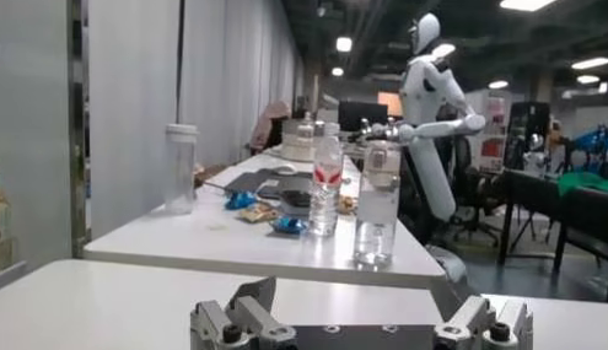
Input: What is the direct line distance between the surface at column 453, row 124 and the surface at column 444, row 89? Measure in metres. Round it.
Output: Roughly 0.20 m.
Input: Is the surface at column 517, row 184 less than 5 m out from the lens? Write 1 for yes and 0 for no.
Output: 1
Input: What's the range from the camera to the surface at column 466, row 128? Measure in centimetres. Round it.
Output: 196 cm or so.
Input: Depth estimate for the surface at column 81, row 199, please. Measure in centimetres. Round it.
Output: Its depth is about 74 cm.
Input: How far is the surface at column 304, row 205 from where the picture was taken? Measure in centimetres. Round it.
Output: 101 cm.
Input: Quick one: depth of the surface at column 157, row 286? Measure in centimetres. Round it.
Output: 55 cm.
